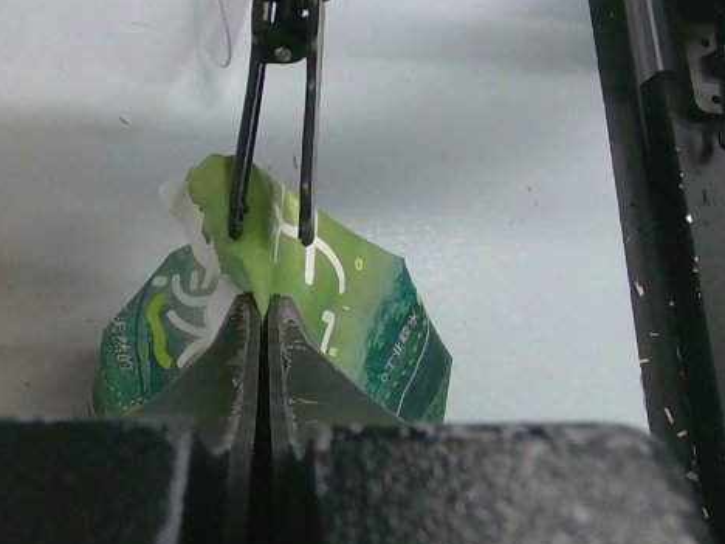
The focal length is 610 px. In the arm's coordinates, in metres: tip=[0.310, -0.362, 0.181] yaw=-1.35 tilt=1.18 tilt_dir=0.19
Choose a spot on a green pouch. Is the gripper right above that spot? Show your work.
Green pouch: at (366, 318)
Going straight down, the gripper lands at: (265, 295)
Gap right in the image ~ 0.035 m
Gap up in the image ~ -0.001 m
Image right, in the arm's axes = (cos(yaw), sin(yaw)) = (cos(-1.35), sin(-1.35)) = (0.219, -0.976)
Image up, in the arm's axes = (-sin(yaw), cos(yaw)) = (0.976, 0.219)
Move = gap right * image right + gap up * image up = 0.035 * (0.219, -0.976) + (-0.001) * (0.976, 0.219) = (0.007, -0.034) m
New position = tip + move = (0.310, -0.362) + (0.007, -0.034) = (0.317, -0.396) m
Length of the move = sqrt(0.007**2 + (-0.034)**2) = 0.035 m
Lined up (within 0.02 m)? 0.035 >= 0.02, so no
